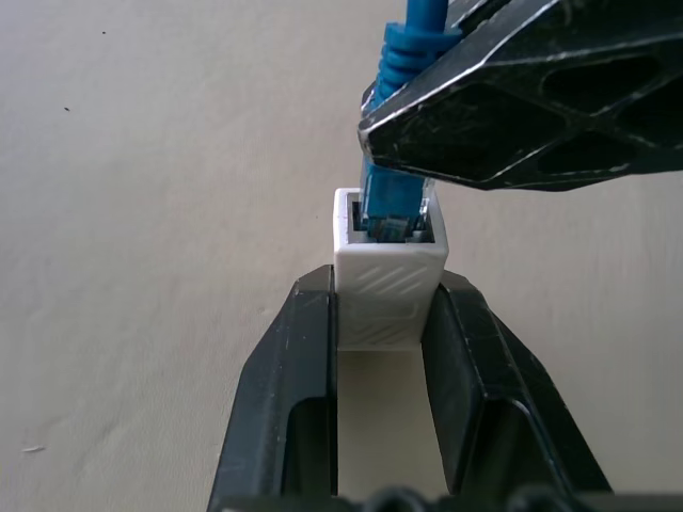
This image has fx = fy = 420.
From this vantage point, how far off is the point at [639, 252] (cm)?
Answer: ~13cm
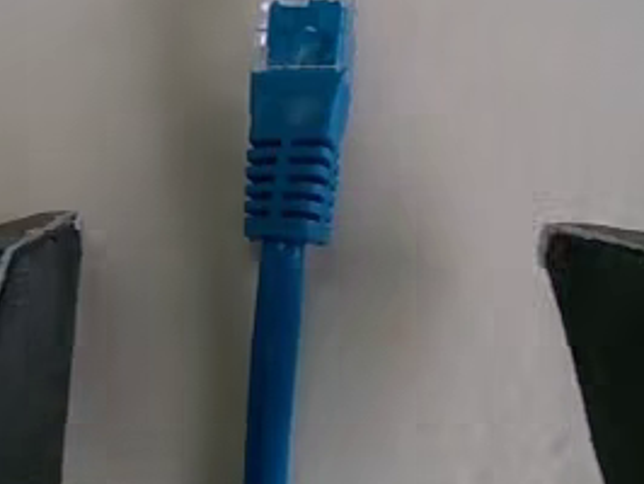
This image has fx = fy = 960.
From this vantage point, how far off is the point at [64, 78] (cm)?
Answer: ~12cm
